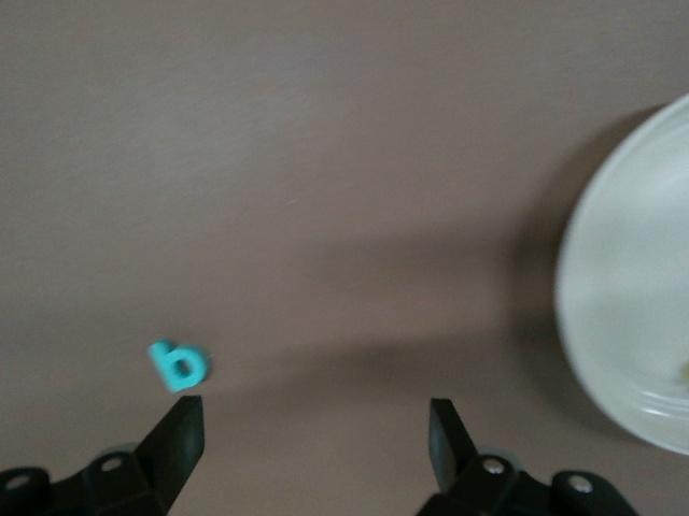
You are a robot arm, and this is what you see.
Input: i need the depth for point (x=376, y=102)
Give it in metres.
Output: 0.219
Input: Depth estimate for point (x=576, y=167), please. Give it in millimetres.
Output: 221
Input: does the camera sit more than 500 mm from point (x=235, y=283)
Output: No.
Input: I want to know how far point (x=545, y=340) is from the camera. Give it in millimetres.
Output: 238
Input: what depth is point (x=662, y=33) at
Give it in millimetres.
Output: 209
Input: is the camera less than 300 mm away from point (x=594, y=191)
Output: Yes.
